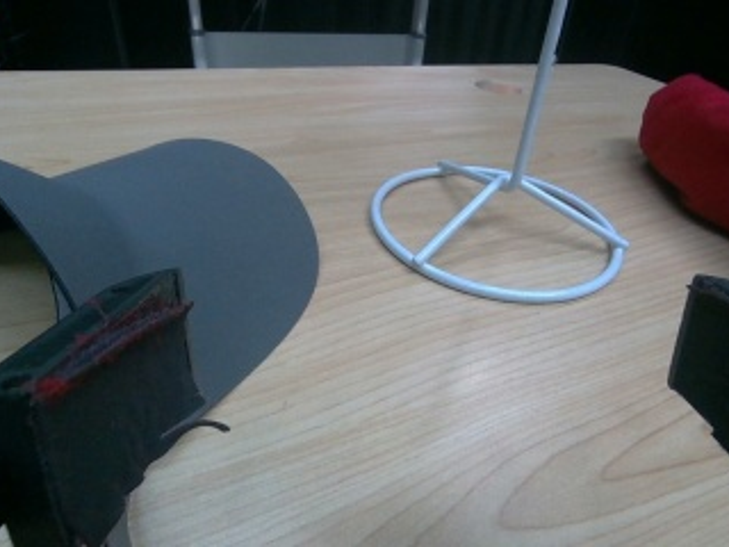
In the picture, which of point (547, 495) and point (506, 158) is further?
point (506, 158)

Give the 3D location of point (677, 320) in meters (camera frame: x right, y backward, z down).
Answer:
(0.142, -0.218, 0.021)

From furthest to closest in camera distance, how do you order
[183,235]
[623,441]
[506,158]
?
[506,158], [183,235], [623,441]

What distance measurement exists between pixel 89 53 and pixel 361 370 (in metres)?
1.705

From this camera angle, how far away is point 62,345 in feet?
0.212

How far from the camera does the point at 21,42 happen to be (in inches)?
65.28

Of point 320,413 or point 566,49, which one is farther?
point 566,49

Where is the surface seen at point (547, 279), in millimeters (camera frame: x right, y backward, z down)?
(89, -236, 3)

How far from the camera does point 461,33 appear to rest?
2293 millimetres

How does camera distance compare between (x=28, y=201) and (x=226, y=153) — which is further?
(x=226, y=153)

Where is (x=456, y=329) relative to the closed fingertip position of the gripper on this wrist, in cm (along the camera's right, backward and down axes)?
(2.4, -9.1, 1.6)

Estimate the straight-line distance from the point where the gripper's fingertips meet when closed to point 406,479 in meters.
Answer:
0.065

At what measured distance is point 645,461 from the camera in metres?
0.158

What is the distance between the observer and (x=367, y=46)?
1756 millimetres

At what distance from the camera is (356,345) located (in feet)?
0.633

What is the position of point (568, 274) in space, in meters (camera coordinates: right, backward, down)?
(0.101, -0.240, 0.001)

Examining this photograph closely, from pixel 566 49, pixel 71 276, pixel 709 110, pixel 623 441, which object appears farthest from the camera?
pixel 566 49

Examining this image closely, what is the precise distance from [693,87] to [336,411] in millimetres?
313

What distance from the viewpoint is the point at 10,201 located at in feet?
0.438

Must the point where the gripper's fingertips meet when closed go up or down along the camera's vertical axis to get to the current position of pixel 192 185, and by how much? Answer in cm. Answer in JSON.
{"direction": "up", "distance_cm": 4.5}

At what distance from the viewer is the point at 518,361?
19.1 centimetres

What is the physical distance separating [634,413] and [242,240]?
16.5 cm

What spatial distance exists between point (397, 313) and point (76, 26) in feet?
5.574

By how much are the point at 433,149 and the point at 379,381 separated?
8.98 inches

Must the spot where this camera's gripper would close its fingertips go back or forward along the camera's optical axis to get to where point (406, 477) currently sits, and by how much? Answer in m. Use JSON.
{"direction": "forward", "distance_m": 0.036}

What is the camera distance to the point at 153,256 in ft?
0.580

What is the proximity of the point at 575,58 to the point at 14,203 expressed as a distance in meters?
1.636
